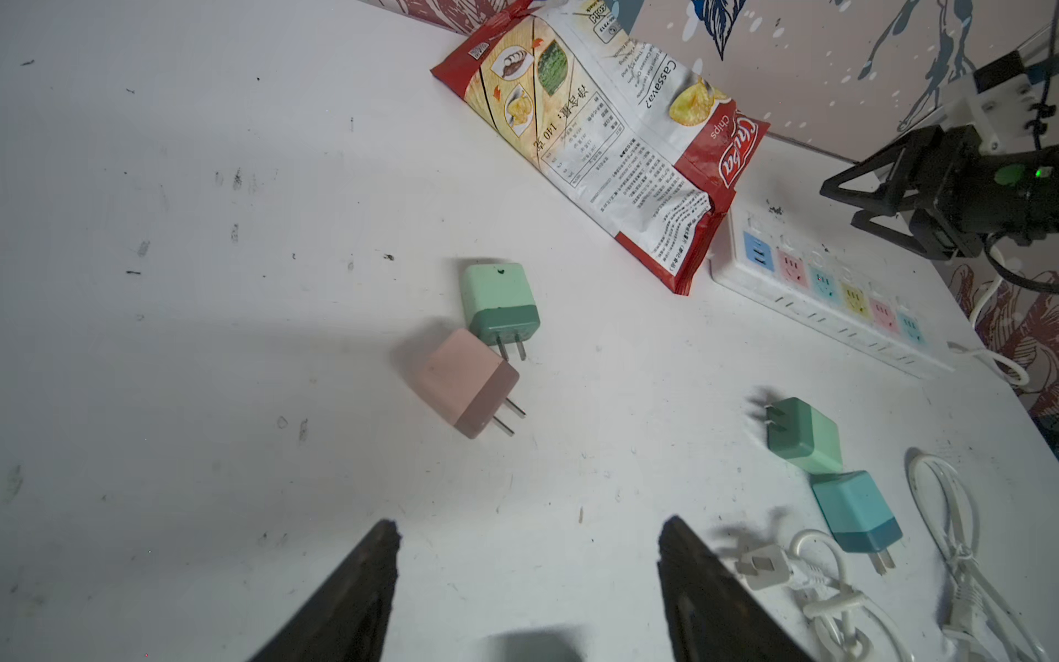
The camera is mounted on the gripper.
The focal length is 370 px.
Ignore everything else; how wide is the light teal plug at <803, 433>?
~5 centimetres
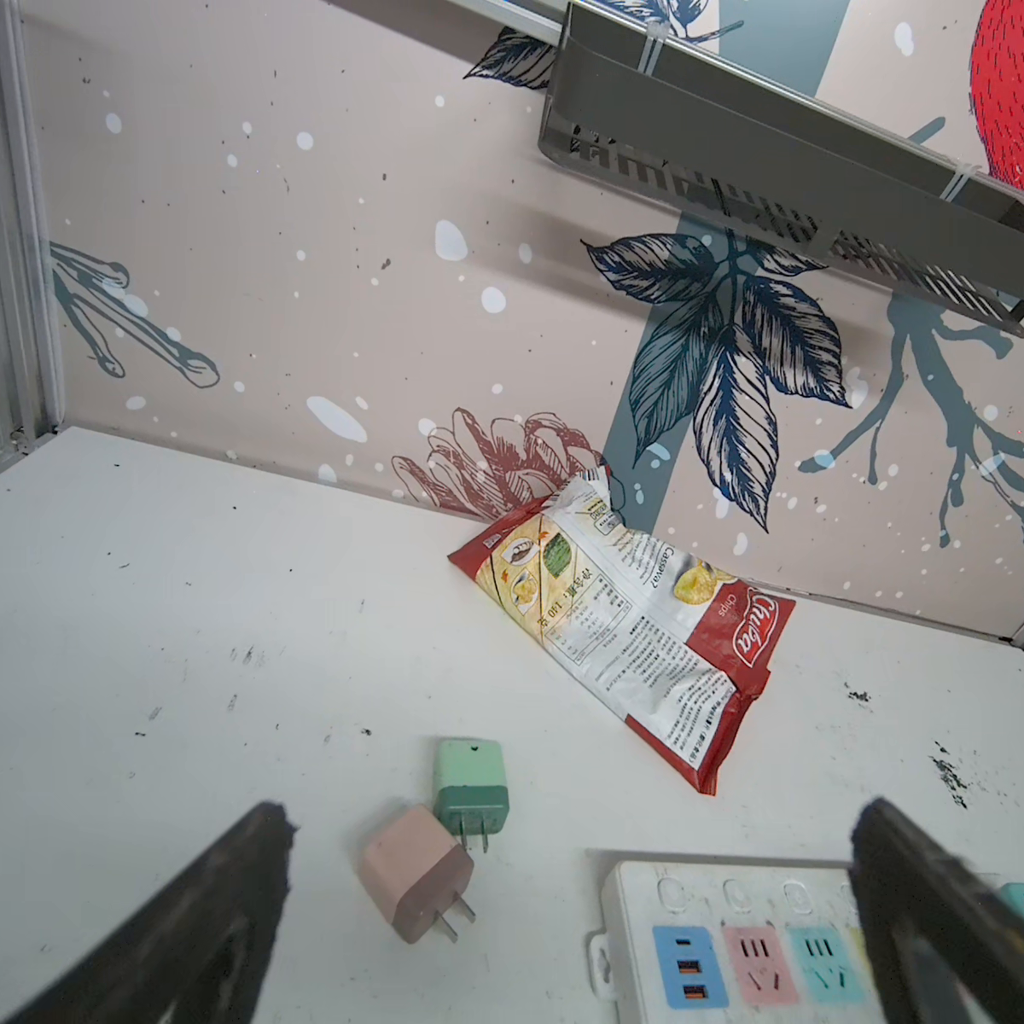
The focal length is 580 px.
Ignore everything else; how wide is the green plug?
~4 centimetres
